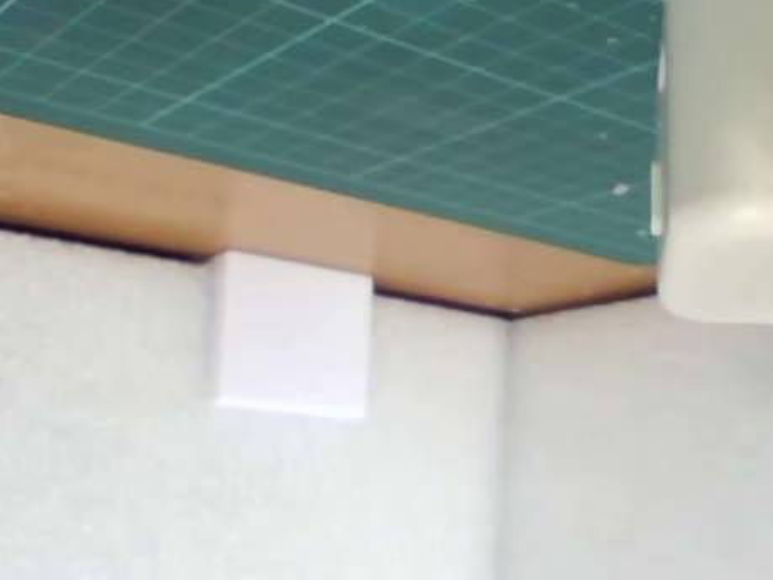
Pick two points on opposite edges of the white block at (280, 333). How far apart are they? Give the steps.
Physical span ≈ 7.3 cm
Endpoints: (210, 332), (369, 336)
Span in the image = √((369 - 210)² + (336 - 332)²) = 159 px
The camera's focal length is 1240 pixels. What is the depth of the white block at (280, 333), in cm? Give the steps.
Distance = focal length · physical span / span in the image = 1240 · 7.3 / 159 = 56.9 cm
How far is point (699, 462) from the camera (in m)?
0.54
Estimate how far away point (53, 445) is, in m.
0.48
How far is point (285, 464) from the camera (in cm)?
54.4
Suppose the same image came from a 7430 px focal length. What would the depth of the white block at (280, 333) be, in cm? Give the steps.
Distance = focal length · physical span / span in the image = 7430 · 7.3 / 159 = 341.1 cm
